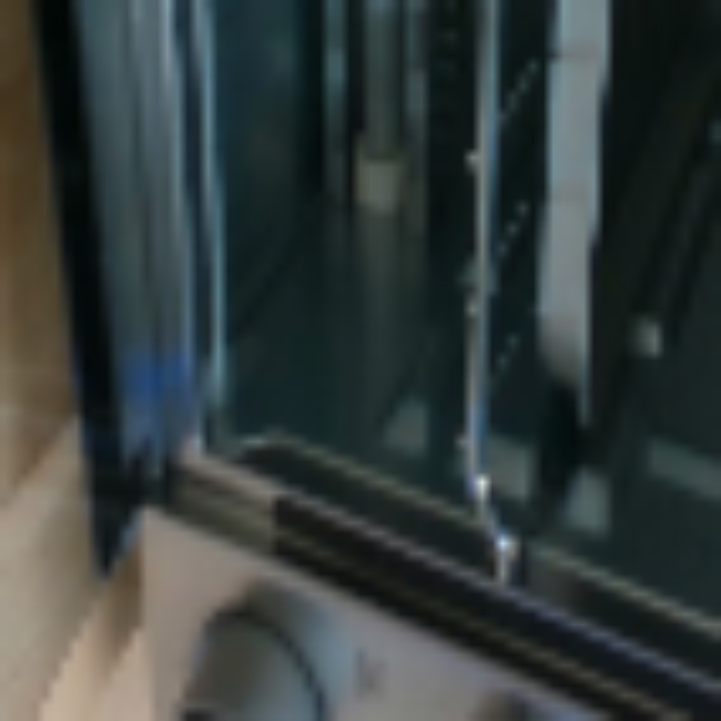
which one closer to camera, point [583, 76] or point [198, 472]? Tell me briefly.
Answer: Point [583, 76], by the look of it.
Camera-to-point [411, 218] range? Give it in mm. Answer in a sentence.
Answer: I'd estimate 365 mm.
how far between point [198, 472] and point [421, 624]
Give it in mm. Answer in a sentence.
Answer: The distance is about 64 mm.
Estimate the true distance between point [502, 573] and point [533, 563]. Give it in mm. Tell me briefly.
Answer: 8 mm or so.
